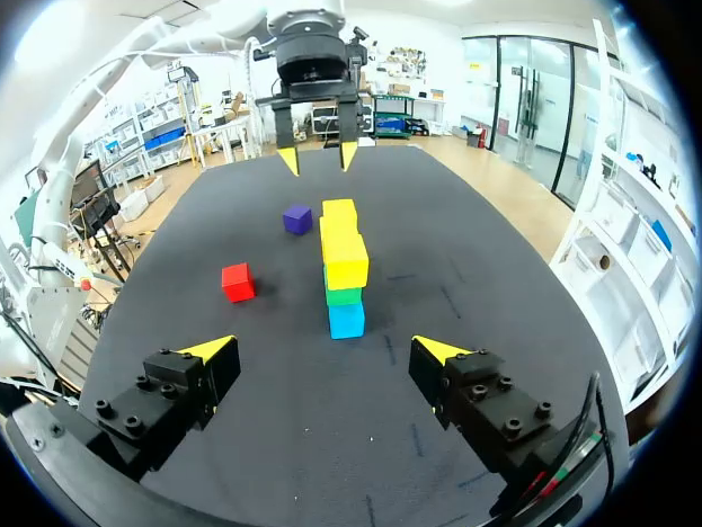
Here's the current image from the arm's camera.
From the lens, pixel x=153, y=164 is about 308 centimetres away.
Comparing pixel x=204, y=88 and pixel x=371, y=85, the more distant object is pixel x=371, y=85.
From where the picture was taken, pixel x=436, y=423 is about 15 centimetres away.
